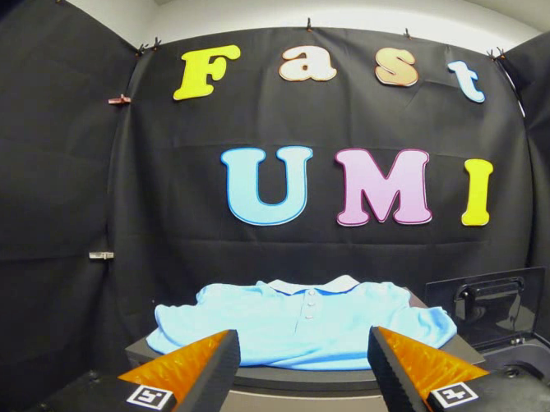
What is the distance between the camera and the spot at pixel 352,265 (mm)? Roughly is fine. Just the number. 921
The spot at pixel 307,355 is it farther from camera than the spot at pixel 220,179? No
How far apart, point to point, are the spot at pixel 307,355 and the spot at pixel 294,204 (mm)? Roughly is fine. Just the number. 737
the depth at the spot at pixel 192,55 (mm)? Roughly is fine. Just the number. 955
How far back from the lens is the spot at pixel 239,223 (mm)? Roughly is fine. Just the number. 941
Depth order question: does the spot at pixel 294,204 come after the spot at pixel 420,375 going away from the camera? Yes
